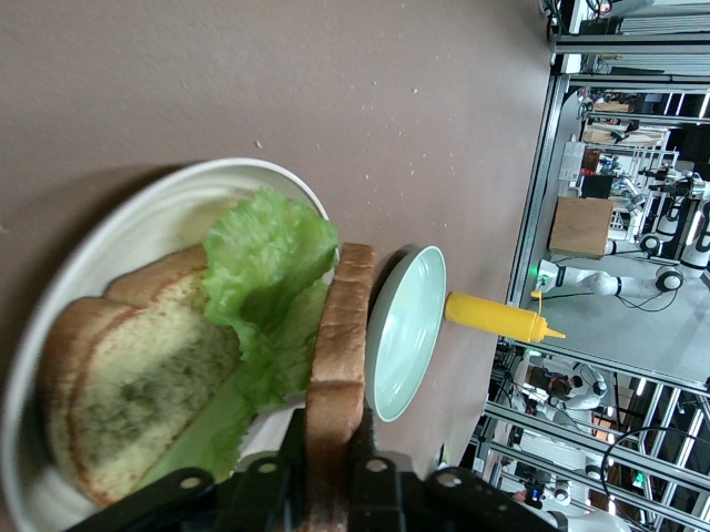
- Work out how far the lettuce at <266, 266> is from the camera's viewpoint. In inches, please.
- The depth is 8.7 in.
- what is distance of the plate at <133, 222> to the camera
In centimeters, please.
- I'd say 15.9 cm.
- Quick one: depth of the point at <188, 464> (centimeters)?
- Depth: 19.9 cm.
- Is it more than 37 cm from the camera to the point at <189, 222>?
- no
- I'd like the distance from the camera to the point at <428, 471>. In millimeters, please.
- I'd say 899 mm.
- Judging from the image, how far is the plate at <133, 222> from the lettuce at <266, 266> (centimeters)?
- 7.3 cm or so.
